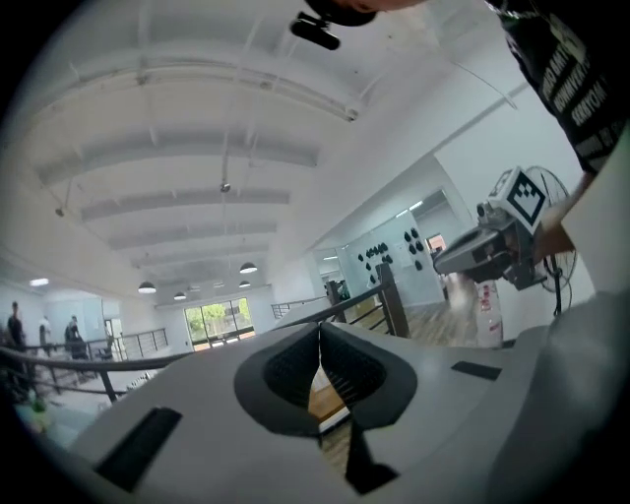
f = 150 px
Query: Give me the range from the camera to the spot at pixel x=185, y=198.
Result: 2.55 meters.
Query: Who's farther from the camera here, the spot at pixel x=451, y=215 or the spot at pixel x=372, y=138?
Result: The spot at pixel x=451, y=215.
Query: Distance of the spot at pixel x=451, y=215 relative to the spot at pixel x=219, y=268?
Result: 9.72 meters.
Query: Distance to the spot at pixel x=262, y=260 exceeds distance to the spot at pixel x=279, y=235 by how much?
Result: 1.58 meters.
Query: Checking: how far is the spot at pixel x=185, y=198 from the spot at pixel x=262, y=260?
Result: 4.21 meters.
